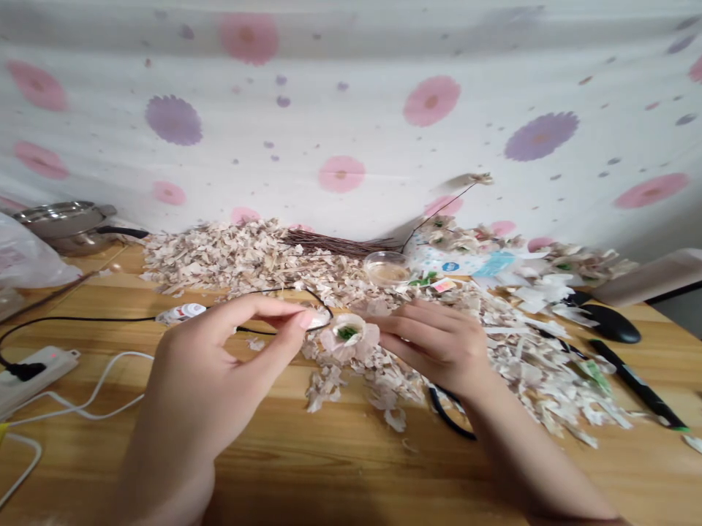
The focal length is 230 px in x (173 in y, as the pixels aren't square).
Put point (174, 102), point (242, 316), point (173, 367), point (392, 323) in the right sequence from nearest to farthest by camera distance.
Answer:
point (173, 367)
point (242, 316)
point (392, 323)
point (174, 102)

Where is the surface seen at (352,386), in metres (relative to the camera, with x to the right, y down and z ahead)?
(-0.002, 0.239, 0.351)

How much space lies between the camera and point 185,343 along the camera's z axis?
0.307 feet

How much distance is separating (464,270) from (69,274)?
2.797 feet

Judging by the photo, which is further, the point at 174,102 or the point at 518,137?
the point at 518,137

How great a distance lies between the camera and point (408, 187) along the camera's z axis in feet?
1.66

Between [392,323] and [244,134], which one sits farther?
[244,134]

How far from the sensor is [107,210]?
1.387ft

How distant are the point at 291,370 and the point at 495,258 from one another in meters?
0.49

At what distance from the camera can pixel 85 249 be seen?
0.42m

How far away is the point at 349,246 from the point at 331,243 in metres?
0.05

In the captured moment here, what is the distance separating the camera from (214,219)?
51.3 cm

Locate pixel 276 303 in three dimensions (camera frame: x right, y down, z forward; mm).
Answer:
(-46, 33, 135)

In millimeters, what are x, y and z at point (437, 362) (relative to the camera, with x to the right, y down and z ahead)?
(57, 92, 180)

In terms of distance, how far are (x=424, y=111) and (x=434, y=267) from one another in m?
0.38

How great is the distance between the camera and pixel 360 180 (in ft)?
1.56

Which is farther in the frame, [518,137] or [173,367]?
[518,137]

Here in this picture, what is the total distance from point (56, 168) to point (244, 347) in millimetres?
627

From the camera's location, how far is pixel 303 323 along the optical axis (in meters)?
0.14

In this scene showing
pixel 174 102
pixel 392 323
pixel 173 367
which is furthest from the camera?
pixel 174 102

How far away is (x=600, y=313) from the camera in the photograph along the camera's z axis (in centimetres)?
60.2

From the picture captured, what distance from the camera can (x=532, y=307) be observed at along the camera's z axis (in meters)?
0.57

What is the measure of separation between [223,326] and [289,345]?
0.04m
